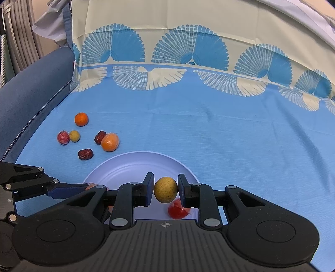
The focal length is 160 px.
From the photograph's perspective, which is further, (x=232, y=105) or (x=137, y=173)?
(x=232, y=105)

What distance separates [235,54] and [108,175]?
549 mm

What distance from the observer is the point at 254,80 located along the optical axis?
0.48 m

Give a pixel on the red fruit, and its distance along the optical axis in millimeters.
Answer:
(178,210), 201 millimeters

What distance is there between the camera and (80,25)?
429 millimetres

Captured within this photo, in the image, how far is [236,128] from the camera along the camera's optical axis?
334mm

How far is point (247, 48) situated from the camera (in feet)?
1.43

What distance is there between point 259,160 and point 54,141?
0.48m

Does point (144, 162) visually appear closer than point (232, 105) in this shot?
Yes

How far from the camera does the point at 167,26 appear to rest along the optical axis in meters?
0.43

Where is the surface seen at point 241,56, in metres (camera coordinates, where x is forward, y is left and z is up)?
(0.460, -0.272, 0.305)

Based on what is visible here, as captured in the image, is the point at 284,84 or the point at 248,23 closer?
the point at 248,23

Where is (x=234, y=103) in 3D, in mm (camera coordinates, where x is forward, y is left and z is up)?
(397, -188, 102)

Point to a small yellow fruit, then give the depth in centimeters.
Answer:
(166, 189), 12.6 centimeters

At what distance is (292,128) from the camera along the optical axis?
322 mm

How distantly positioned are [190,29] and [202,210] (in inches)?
21.78

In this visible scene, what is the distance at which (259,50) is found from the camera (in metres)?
0.43

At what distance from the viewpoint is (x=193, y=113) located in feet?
1.22

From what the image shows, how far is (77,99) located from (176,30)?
40.9 centimetres
